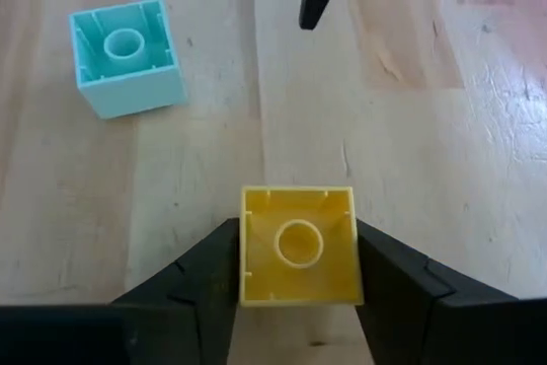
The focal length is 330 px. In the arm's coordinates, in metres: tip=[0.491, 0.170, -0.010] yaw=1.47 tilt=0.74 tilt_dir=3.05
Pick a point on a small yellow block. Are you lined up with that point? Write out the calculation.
Small yellow block: pixel (300, 243)
Spot straight below the gripper: (297, 238)
Gap right in the image: about -0.001 m
Gap up in the image: about -0.004 m
Image right, in the arm's axes = (cos(yaw), sin(yaw)) = (cos(1.47), sin(1.47)) = (0.101, 0.995)
Image up, in the arm's axes = (-sin(yaw), cos(yaw)) = (-0.995, 0.101)
Move = gap right * image right + gap up * image up = -0.001 * (0.101, 0.995) + (-0.004) * (-0.995, 0.101) = (0.004, -0.001) m
Goal = tip + move = (0.491, 0.170) + (0.004, -0.001) = (0.495, 0.169) m
Distance to move = sqrt(0.004^2 + (-0.001)^2) = 0.004 m
Lined up (within 0.02 m)? 0.004 < 0.02, so yes
